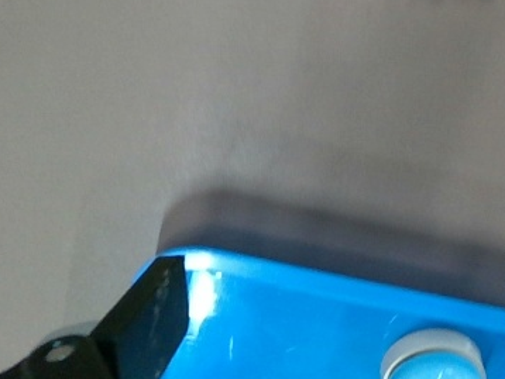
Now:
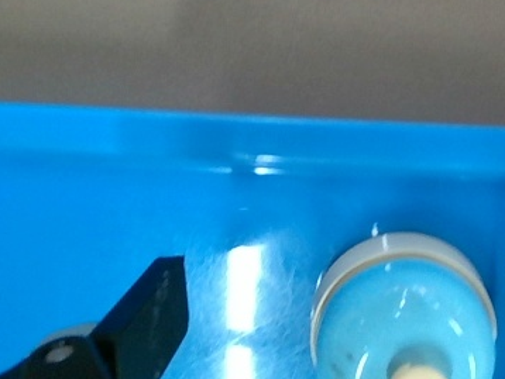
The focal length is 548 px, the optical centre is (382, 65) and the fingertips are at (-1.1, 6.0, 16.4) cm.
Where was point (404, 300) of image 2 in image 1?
[439, 376]
